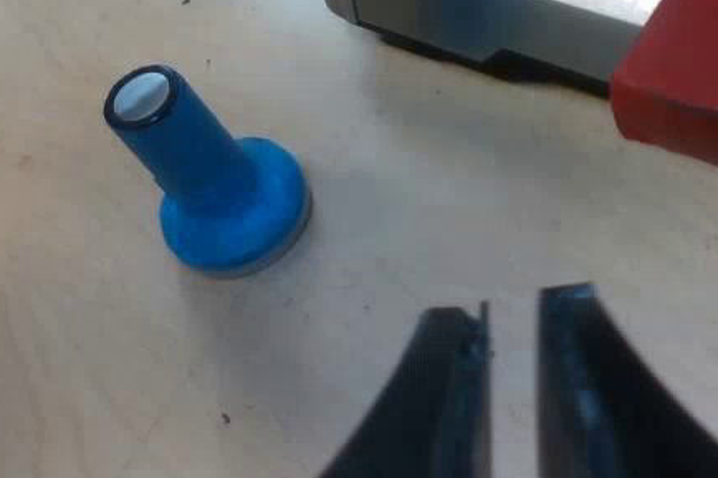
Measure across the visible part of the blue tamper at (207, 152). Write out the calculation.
Actual span ≈ 7.4 cm
Endpoints: (165, 66), (264, 266)
Apparent span = √((264 - 165)² + (266 - 66)²) = 223 px
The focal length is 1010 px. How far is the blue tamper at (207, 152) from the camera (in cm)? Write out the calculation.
Depth = focal length × actual span / apparent span = 1010 × 7.4 / 223 = 33.5 cm
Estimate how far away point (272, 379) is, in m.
0.315
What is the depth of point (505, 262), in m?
0.320
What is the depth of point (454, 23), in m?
0.342
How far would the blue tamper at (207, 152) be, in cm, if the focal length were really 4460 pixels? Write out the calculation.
Depth = focal length × actual span / apparent span = 4460 × 7.4 / 223 = 148.0 cm
